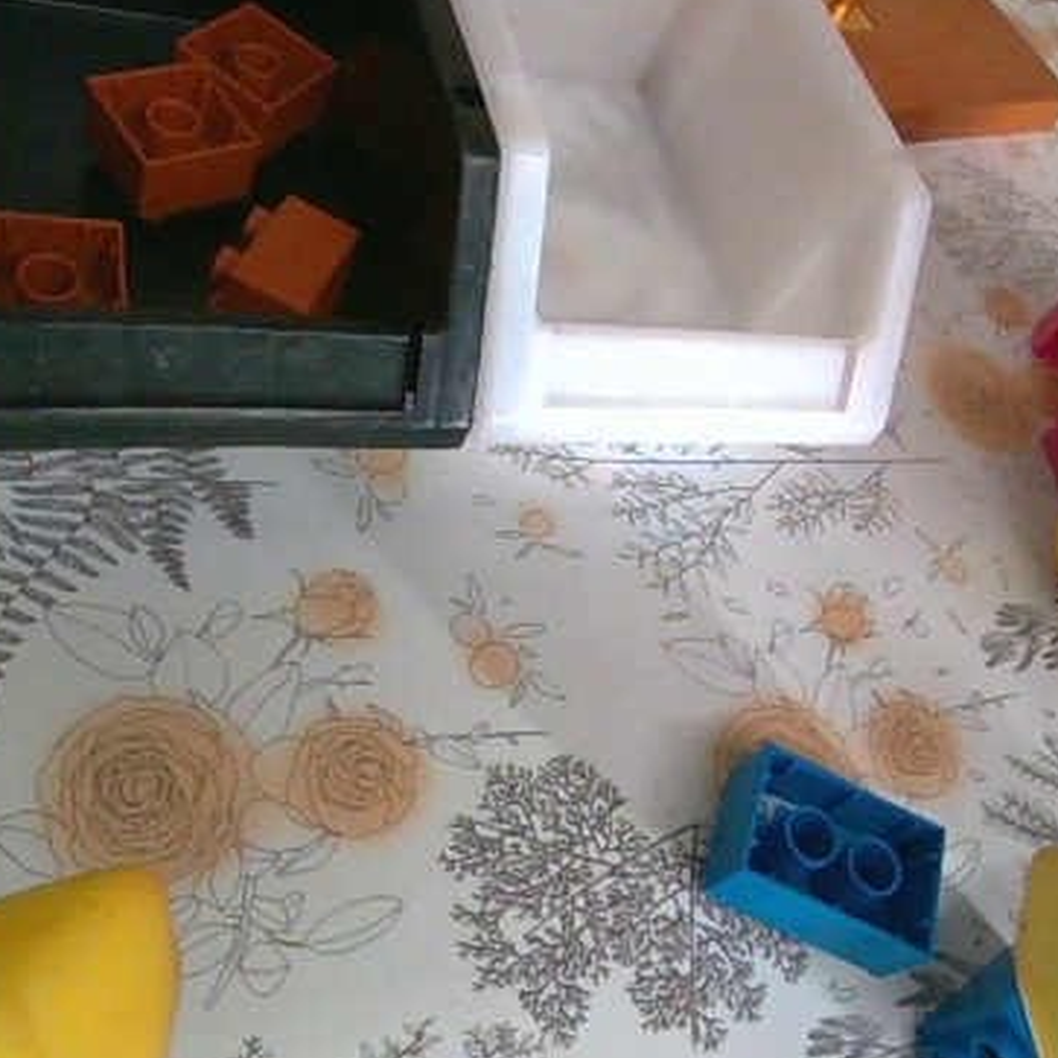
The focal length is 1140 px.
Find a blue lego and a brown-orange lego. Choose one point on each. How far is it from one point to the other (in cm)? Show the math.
Blue lego: pixel (814, 855), depth ≈ 25.1 cm
Brown-orange lego: pixel (290, 266), depth ≈ 26.2 cm
Difference across the image ≈ 17.8 cm
Depth difference = 26.2 - 25.1 = 1.1 cm
Total distance = √(difference across the image² + depth difference²) = √(17.8² + 1.1²) = 17.8 cm
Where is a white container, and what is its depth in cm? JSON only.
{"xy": [712, 228], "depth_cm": 36.7}
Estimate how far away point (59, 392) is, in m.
0.223
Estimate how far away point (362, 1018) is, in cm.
21.5
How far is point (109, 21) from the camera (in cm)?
32.6
